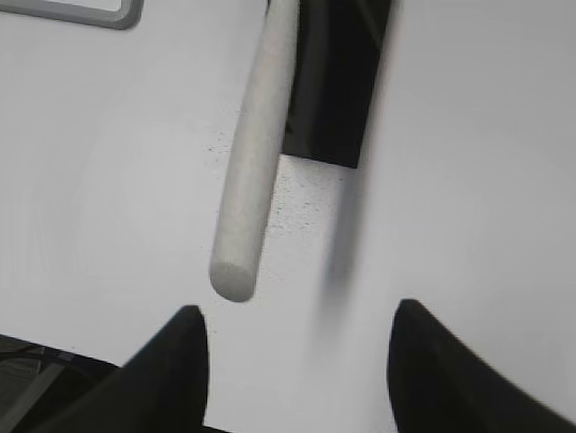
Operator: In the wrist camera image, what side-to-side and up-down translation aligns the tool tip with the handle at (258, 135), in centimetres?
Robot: Left: 1.4 centimetres, up: 2.6 centimetres.
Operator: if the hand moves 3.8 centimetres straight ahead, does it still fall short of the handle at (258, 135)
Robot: Yes.
